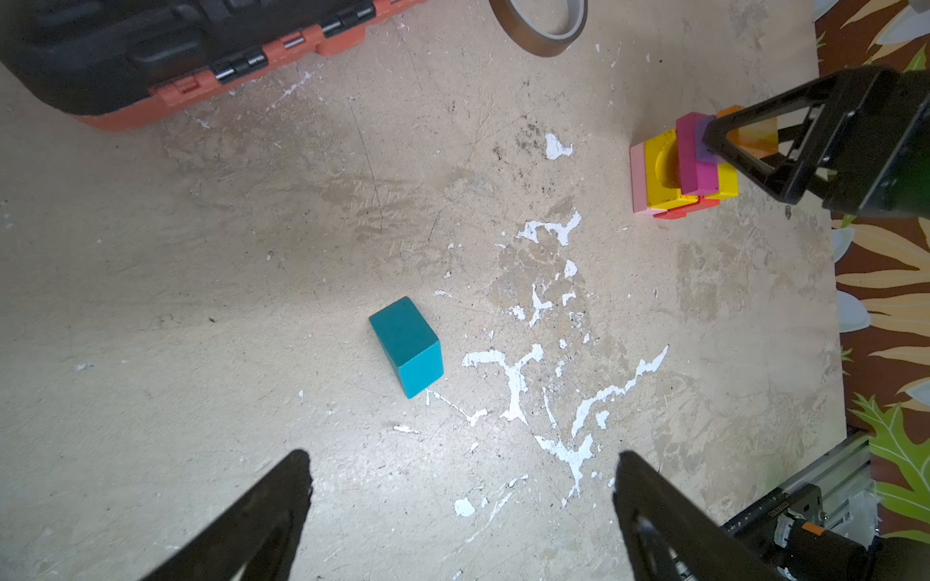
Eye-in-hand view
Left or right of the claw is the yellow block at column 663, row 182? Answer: right
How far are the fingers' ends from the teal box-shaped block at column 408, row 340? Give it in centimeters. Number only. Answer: 11.2
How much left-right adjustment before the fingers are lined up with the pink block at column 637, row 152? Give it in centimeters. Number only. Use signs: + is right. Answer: 17.0
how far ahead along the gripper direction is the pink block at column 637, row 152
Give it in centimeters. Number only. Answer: 27.0
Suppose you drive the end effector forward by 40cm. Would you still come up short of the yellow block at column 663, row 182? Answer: no
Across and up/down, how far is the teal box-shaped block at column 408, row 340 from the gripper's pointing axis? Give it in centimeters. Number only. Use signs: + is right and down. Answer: -3.2, 2.9
